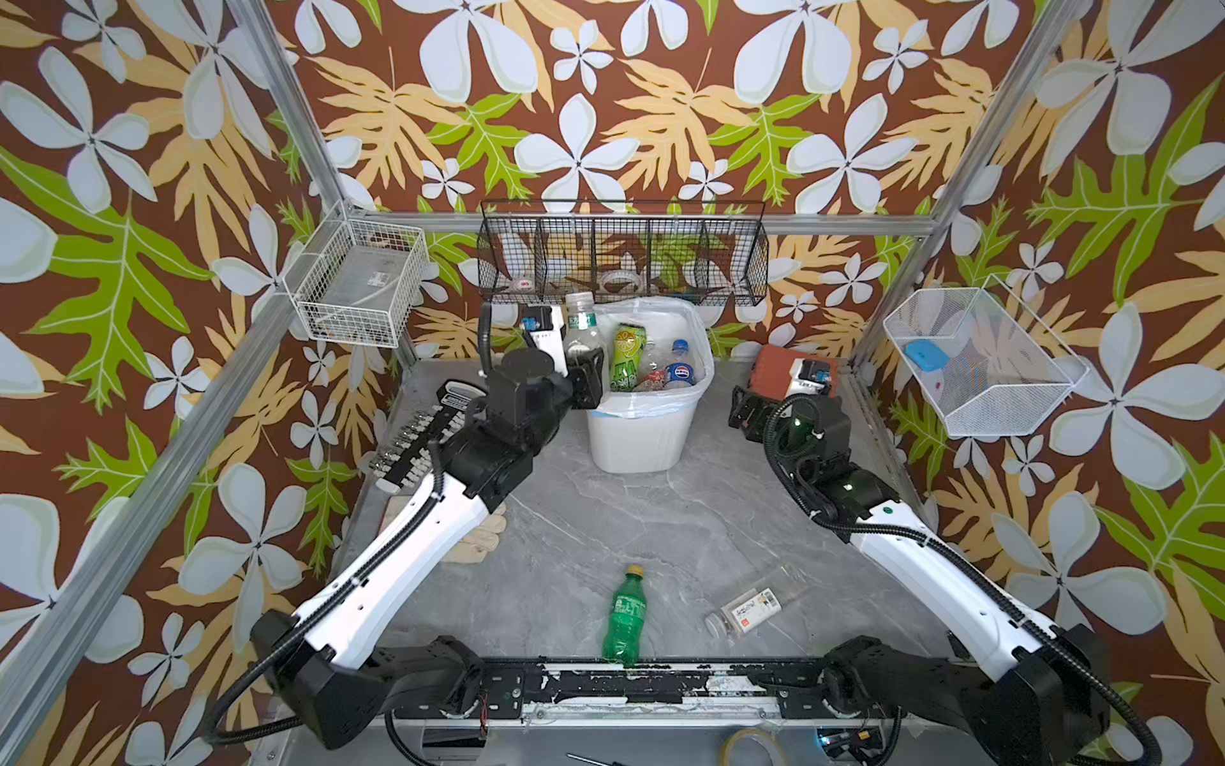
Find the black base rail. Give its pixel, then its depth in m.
(845, 687), 0.662 m
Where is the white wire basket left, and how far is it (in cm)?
(356, 282), 86.3 cm
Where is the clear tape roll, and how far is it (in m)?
(614, 281), 0.998 m
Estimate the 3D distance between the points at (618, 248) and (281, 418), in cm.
69.1
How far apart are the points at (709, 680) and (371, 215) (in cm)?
107.1
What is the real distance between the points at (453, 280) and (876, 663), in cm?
105.8
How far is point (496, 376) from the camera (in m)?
0.476
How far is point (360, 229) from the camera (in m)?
0.922
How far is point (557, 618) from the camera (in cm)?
83.1
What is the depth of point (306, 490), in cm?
83.9
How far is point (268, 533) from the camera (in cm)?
75.1
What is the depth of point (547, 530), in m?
0.940
